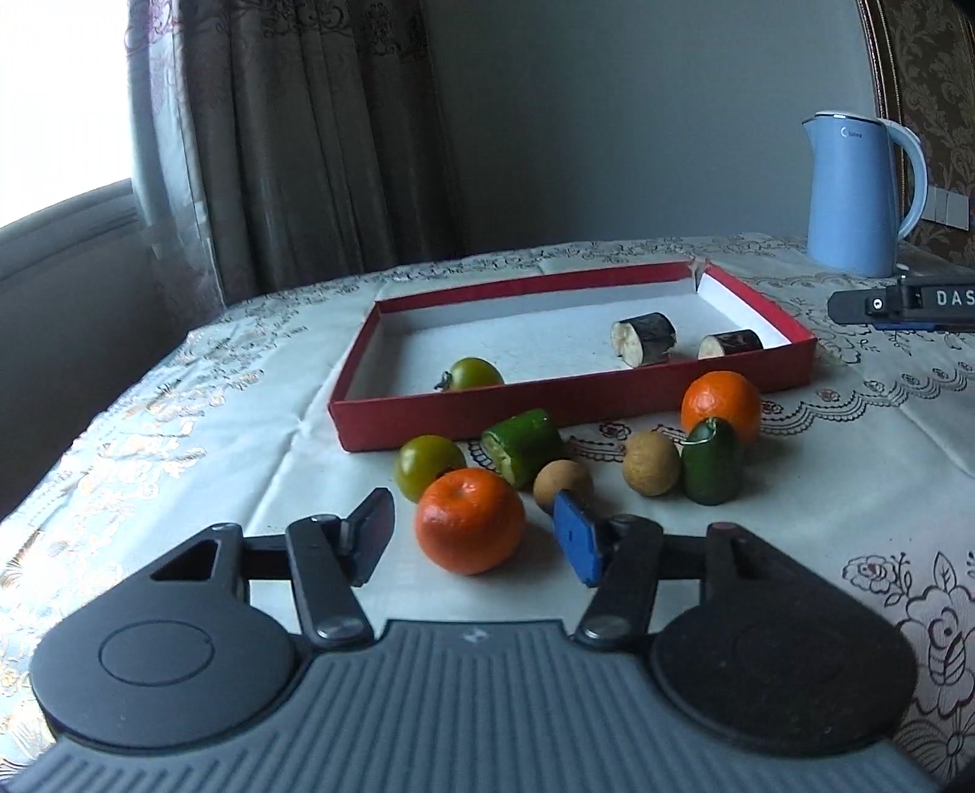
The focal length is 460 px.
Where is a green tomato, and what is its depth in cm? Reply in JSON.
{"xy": [425, 458], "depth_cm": 20.5}
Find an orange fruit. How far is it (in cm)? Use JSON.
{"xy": [468, 521], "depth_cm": 16.5}
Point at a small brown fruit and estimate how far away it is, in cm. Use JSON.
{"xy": [651, 463], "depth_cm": 18.7}
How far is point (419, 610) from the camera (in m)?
0.159
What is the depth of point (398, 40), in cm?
101.0
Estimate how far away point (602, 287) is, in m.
0.405
